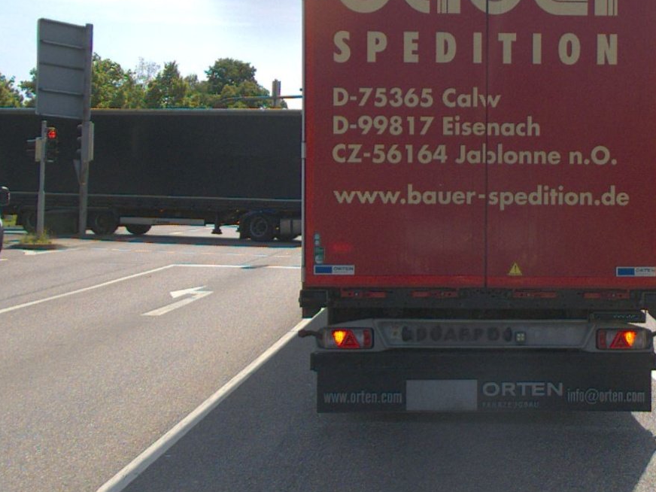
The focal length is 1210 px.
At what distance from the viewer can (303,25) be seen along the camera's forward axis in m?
8.29

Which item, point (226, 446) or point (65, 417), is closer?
point (226, 446)

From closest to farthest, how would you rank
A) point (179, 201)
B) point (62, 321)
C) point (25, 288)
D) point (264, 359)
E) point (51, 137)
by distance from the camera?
point (264, 359), point (62, 321), point (25, 288), point (51, 137), point (179, 201)

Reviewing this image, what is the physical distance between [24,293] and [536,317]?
11264 millimetres

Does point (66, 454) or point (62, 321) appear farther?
point (62, 321)

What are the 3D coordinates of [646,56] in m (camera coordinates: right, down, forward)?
(2.18, -1.24, 8.13)

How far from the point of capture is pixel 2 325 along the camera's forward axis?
48.6 ft

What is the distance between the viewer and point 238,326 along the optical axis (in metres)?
14.7

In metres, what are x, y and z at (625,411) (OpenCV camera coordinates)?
(2.14, 1.15, 8.61)

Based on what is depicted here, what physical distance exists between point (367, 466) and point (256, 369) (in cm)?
303

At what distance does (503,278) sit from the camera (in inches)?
326

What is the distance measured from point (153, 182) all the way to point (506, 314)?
1179 inches

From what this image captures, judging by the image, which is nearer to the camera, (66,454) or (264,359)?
(66,454)

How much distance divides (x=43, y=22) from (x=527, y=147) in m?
31.6

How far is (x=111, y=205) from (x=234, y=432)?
3353 cm

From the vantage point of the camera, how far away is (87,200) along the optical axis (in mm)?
39442

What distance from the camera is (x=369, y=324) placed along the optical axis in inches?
334

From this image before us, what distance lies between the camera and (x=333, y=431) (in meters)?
8.37

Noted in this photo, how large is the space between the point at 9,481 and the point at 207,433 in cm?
167

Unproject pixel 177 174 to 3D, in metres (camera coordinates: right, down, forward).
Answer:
(-4.76, -2.20, 39.94)

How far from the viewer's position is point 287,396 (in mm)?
9560

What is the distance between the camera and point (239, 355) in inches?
480

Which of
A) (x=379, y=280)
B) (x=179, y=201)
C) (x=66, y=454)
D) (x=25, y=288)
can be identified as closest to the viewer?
(x=66, y=454)
